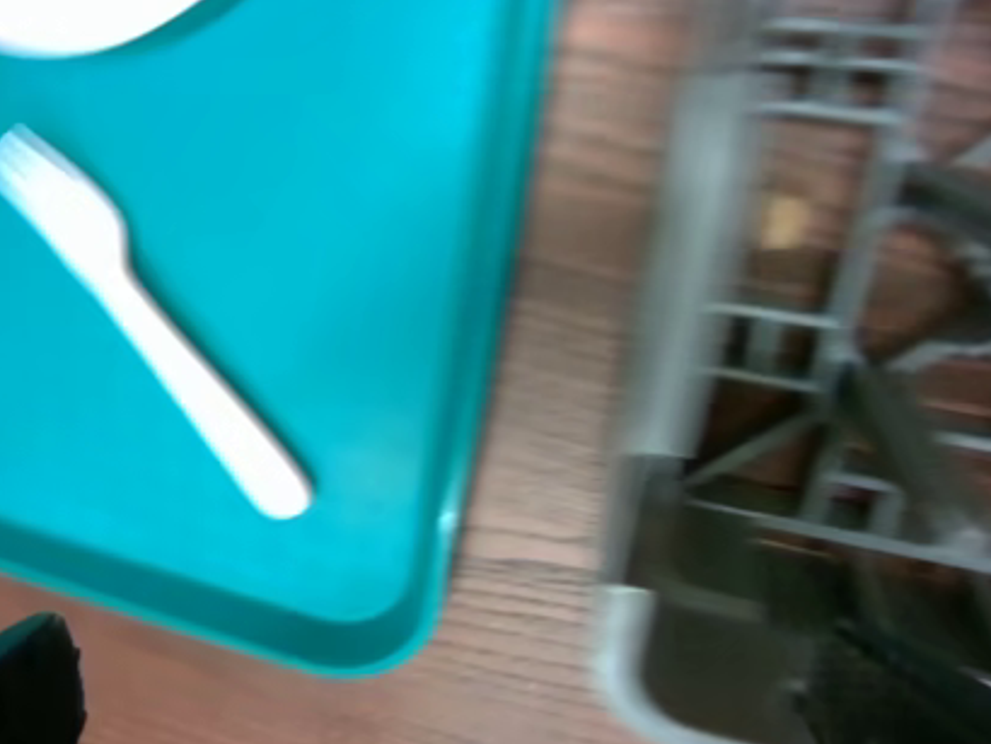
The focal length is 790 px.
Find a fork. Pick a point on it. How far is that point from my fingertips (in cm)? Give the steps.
Where the fingertips would meet: at (442, 658), depth ≈ 9.5 cm
Fork: at (42, 182), depth ≈ 26.4 cm
Forward = object depth − fingertip depth = 26.4 − 9.5 = 16.9 cm
Right of the fingertips ≈ -13.6 cm
Down from the fingertips ≈ -9.9 cm
Distance = √(forward² + right² + down²) = √(16.9² + (-13.6)² + (-9.9)²) = 23.8 cm
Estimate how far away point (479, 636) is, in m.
0.300
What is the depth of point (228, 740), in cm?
35.7
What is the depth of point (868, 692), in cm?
8.3
